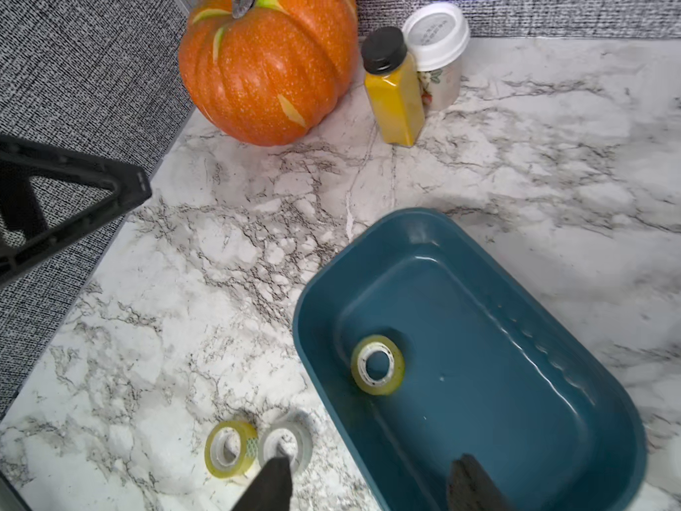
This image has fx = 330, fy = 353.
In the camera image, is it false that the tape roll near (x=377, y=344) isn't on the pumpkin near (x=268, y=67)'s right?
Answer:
yes
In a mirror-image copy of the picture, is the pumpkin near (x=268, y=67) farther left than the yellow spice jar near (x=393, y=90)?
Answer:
no
